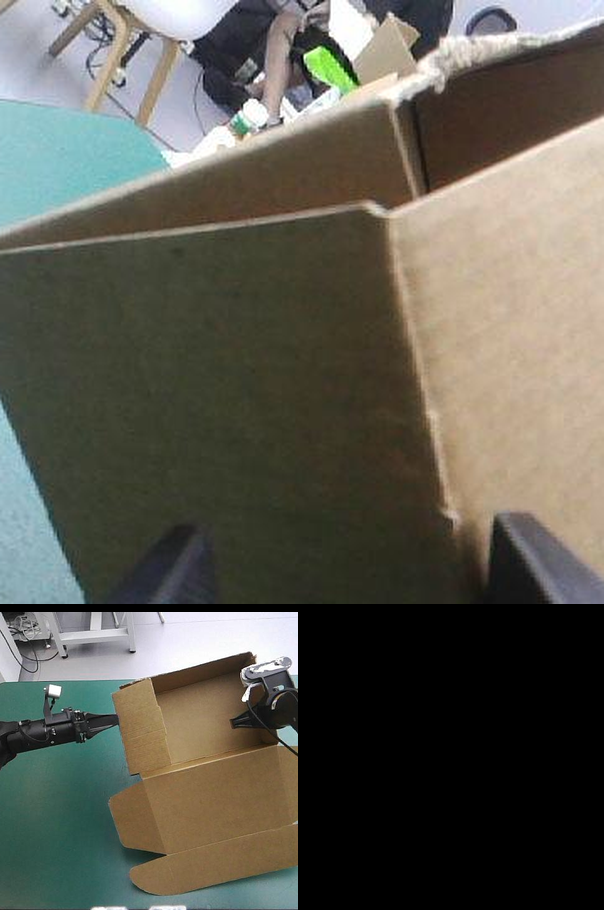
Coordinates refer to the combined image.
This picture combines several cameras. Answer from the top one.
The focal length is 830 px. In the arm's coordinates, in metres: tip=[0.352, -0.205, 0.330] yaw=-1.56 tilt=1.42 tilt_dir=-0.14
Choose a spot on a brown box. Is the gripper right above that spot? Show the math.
Brown box: at (315, 335)
Going straight down, the gripper lands at: (352, 579)
Error right in the image ≈ -0.026 m
Error up in the image ≈ 0.015 m
Image right, in the arm's axes = (cos(yaw), sin(yaw)) = (cos(-1.56), sin(-1.56)) = (0.011, -1.000)
Image up, in the arm's axes = (-sin(yaw), cos(yaw)) = (1.000, 0.011)
Move = error right × image right + error up × image up = -0.026 × (0.011, -1.000) + 0.015 × (1.000, 0.011) = (0.015, 0.026) m
Goal = tip + move = (0.352, -0.205) + (0.015, 0.026) = (0.367, -0.179) m
Length of the move = √(0.015² + 0.026²) = 0.030 m
Lined up (within 0.02 m)? 0.030 ≥ 0.02, so no
